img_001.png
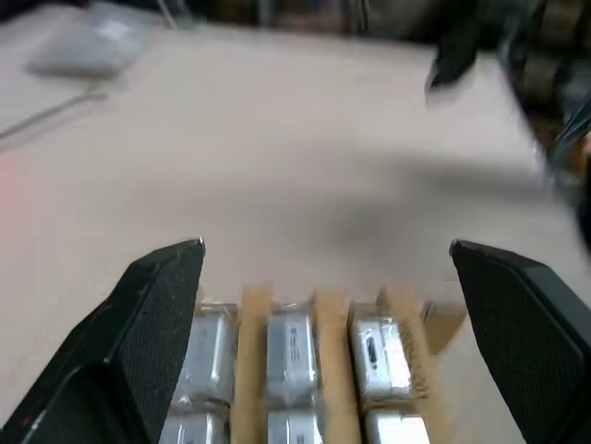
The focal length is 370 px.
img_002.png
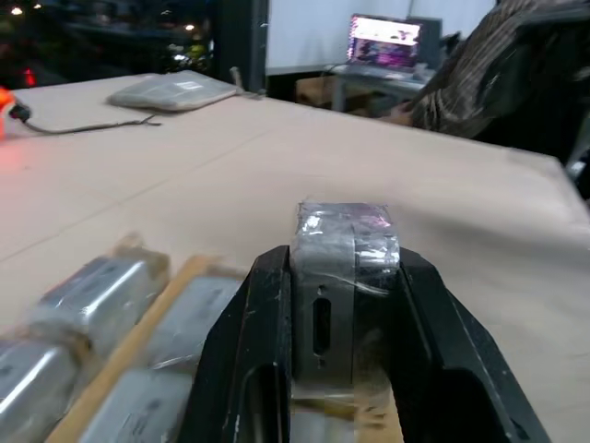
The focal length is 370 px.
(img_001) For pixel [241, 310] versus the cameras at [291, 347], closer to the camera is the cameras at [291, 347].
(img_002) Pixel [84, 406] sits 10.4 cm from the camera.
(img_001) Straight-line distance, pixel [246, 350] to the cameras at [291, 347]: 2.8 cm.
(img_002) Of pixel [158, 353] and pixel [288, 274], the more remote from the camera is pixel [158, 353].
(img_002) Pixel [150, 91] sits 52.5 cm from the camera.
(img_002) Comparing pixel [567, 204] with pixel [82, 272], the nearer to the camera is pixel [82, 272].
